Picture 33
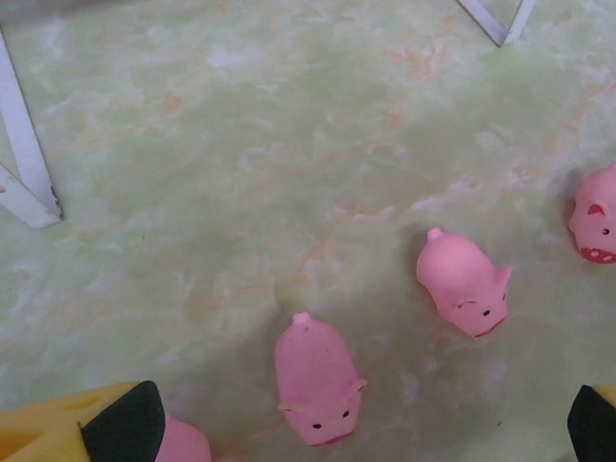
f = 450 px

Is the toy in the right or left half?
right
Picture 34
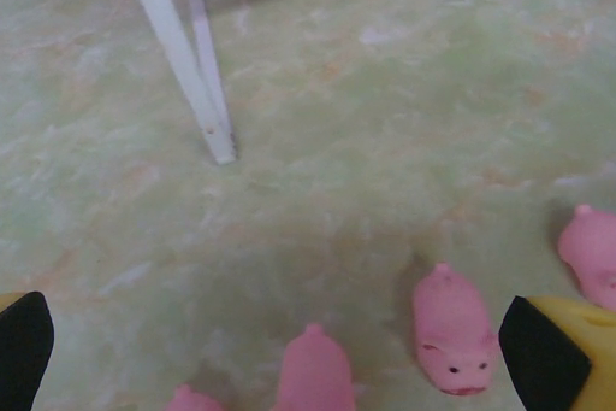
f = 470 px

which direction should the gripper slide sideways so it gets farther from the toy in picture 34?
left
